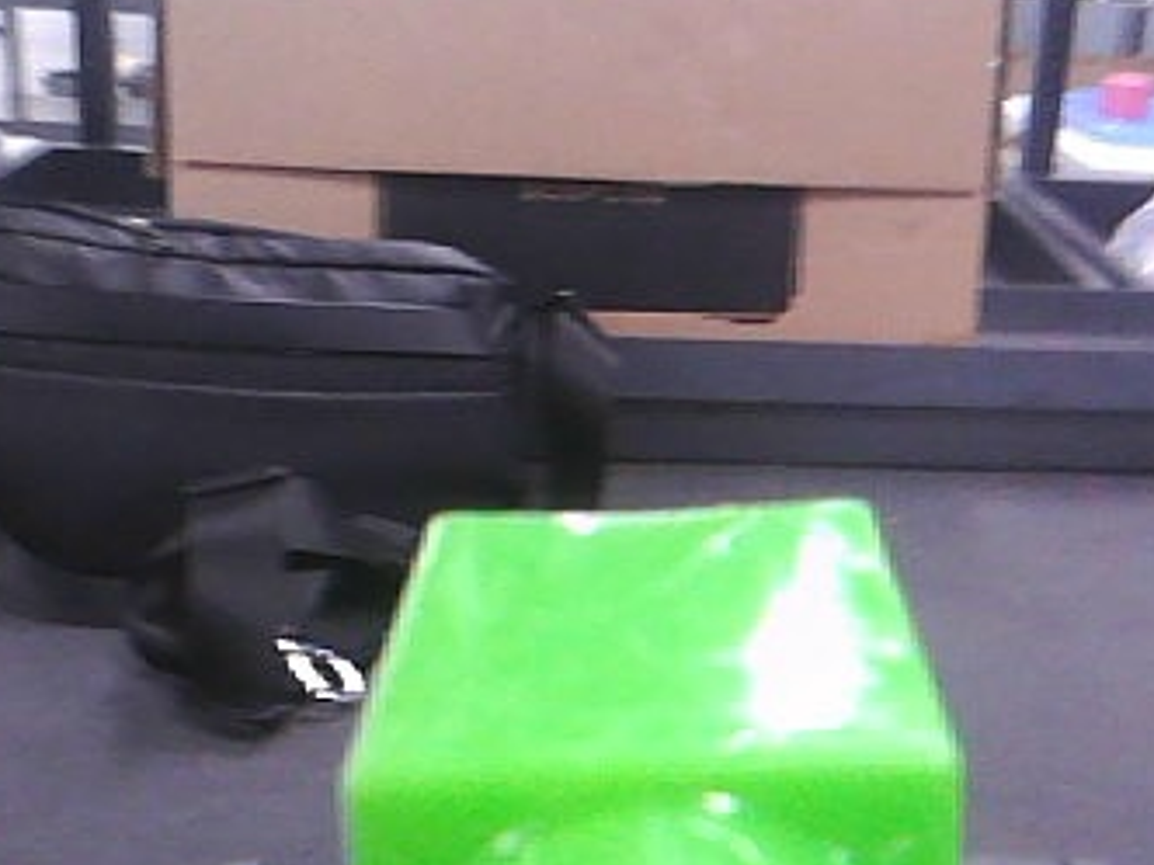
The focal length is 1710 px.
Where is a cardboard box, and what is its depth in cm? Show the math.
Position in the image: (648, 102)
Edge pixels: (165, 118), (989, 147)
Size in pixels = sqrt((989 - 165)^2 + (147 - 118)^2) = 825 px
Actual size: about 43.9 cm
Depth = focal length * actual size / size in pixels = 1710 * 43.9 / 825 = 91.0 cm
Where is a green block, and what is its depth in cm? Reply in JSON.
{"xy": [655, 779], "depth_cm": 8.5}
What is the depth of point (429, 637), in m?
0.099
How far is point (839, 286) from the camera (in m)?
0.950
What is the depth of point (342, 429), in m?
0.795
